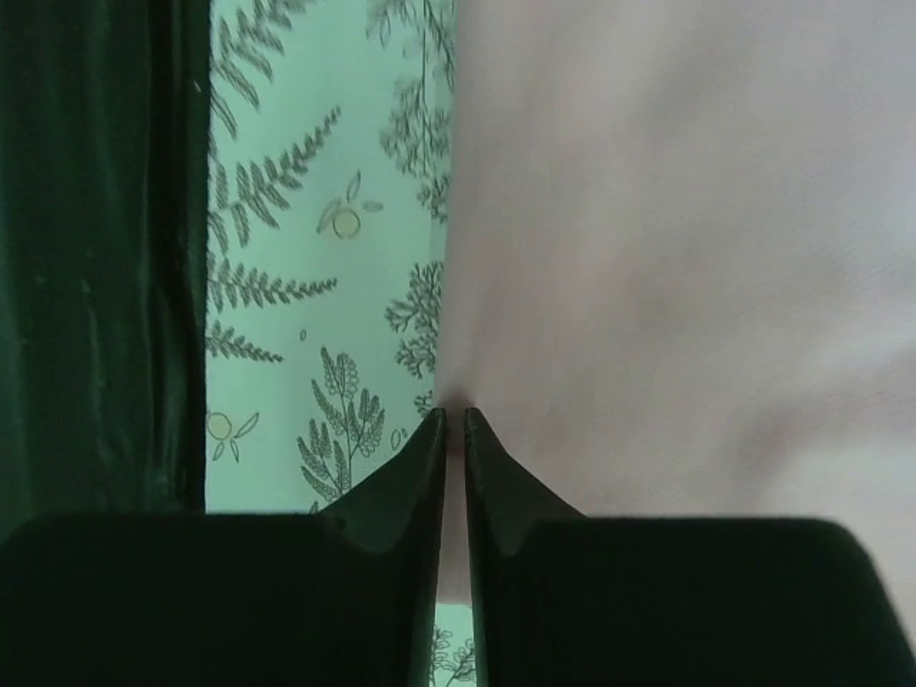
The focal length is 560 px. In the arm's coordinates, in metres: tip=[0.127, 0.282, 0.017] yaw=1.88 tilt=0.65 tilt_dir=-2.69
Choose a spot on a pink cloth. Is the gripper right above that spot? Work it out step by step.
Pink cloth: pixel (679, 308)
Going straight down, the gripper lands at: (456, 414)
Gap right in the image: about 0.057 m
Gap up in the image: about 0.031 m
Image right, in the arm's axes = (cos(yaw), sin(yaw)) = (cos(1.88), sin(1.88)) = (-0.304, 0.953)
Image up, in the arm's axes = (-sin(yaw), cos(yaw)) = (-0.953, -0.304)
Move = gap right * image right + gap up * image up = 0.057 * (-0.304, 0.953) + 0.031 * (-0.953, -0.304) = (-0.047, 0.045) m
Target = tip + move = (0.127, 0.282) + (-0.047, 0.045) = (0.080, 0.327) m
Distance to move = sqrt((-0.047)^2 + 0.045^2) = 0.065 m
Lined up (within 0.02 m)? 0.065 >= 0.02, so no
